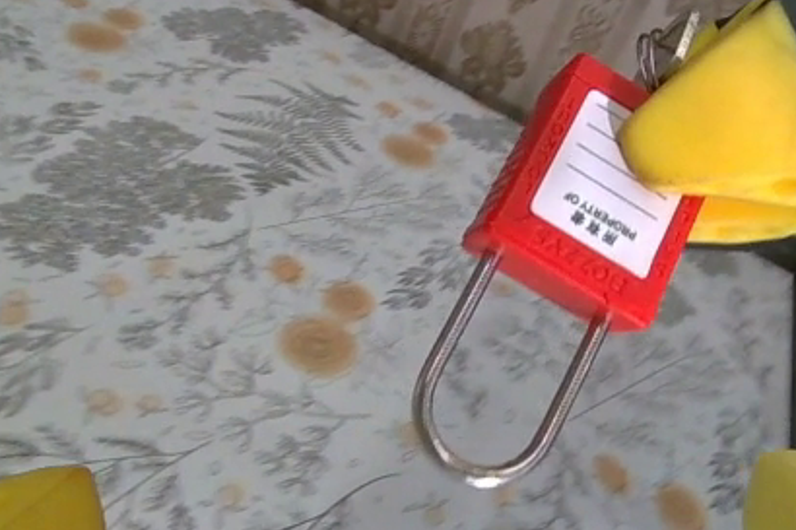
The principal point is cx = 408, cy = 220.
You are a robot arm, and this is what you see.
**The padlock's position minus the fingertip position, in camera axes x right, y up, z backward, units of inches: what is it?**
(1.1, 1.3, -2.0)

